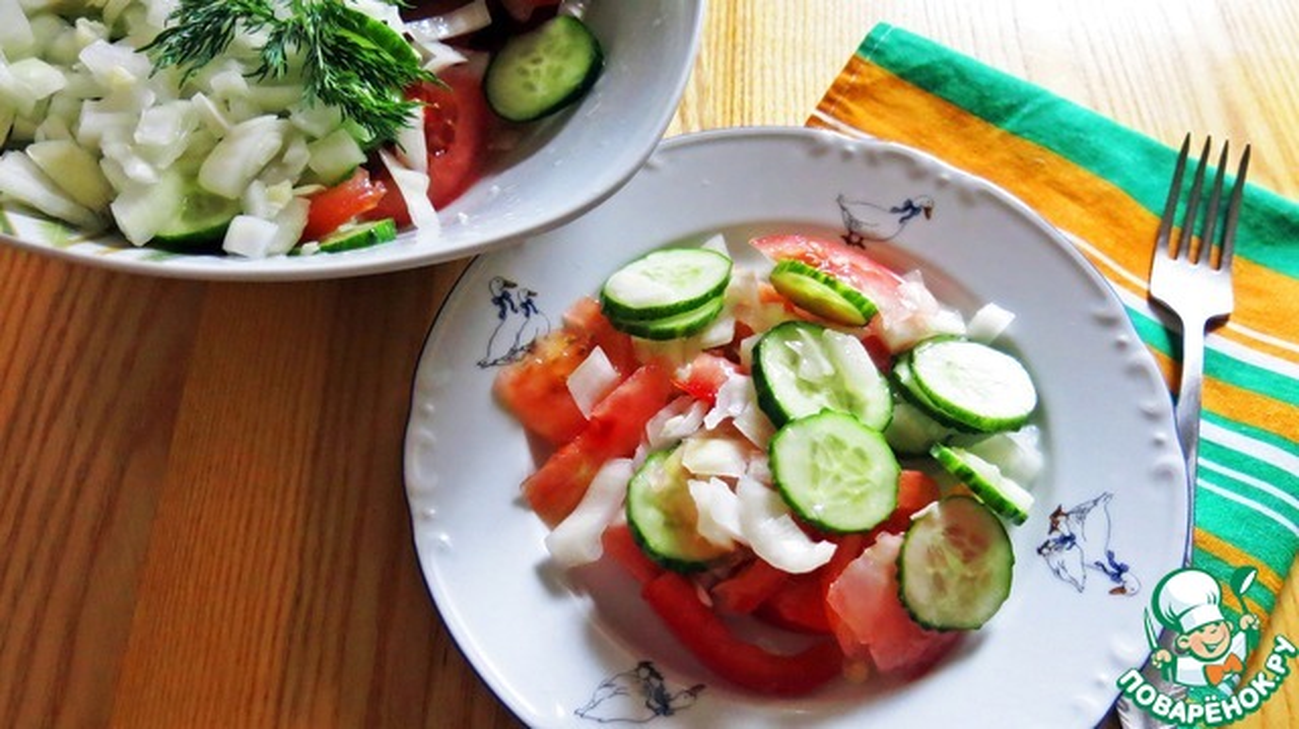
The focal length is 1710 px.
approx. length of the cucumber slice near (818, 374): 4.2 centimeters.
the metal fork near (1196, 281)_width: 2.4 centimeters.
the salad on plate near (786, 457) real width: 15.0 centimeters.
